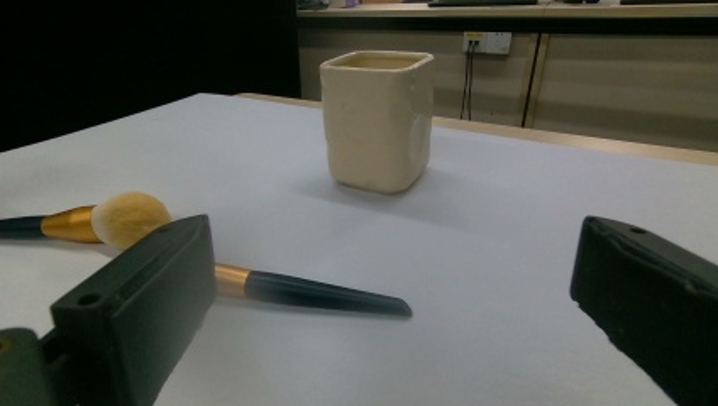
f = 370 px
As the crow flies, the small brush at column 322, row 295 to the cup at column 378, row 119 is 5.7 in.
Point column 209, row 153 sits 17.1 in from the camera.
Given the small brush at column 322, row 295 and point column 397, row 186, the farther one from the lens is point column 397, row 186.
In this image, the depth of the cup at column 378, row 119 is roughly 11.4 in.
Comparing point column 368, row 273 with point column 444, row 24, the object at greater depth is point column 444, row 24.
